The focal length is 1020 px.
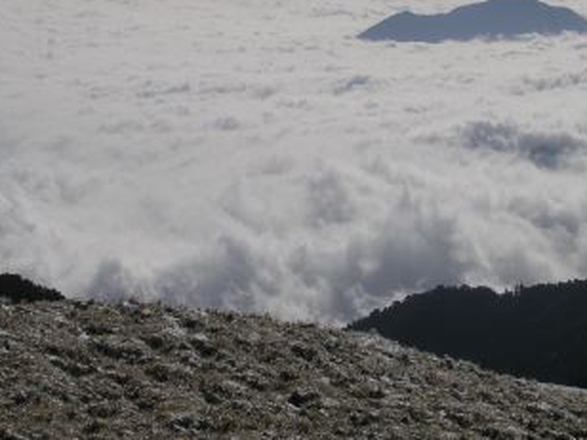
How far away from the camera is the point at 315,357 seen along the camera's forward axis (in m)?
31.2

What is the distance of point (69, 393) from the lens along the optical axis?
24.4m

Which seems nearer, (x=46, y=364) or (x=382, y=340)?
(x=46, y=364)

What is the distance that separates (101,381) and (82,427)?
3608 millimetres

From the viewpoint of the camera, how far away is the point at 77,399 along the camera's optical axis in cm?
2417

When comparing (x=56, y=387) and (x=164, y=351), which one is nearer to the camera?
(x=56, y=387)

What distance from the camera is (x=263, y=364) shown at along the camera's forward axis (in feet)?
96.8

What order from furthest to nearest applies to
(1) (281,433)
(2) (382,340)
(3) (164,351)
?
1. (2) (382,340)
2. (3) (164,351)
3. (1) (281,433)

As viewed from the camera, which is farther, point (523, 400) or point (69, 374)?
point (523, 400)

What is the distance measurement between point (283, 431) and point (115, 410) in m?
3.80

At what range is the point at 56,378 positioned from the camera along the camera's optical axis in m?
25.4

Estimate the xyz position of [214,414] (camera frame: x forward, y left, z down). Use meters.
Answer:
(24.27, 1.80, 4.48)

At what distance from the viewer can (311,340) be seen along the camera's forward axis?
33617mm

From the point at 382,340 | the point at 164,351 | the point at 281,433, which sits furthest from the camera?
the point at 382,340

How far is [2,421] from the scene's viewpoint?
855 inches

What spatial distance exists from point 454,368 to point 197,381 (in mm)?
11821

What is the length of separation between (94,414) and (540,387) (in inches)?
747

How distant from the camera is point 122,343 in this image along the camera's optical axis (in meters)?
29.1

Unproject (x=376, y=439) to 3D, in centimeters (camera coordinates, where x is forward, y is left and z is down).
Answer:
(2399, -194, 506)

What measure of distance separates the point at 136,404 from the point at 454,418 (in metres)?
8.50

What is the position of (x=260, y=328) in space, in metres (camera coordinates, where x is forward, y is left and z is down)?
(33.98, 1.06, 3.54)

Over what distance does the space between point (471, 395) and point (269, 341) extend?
638cm

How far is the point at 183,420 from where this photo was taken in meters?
23.4
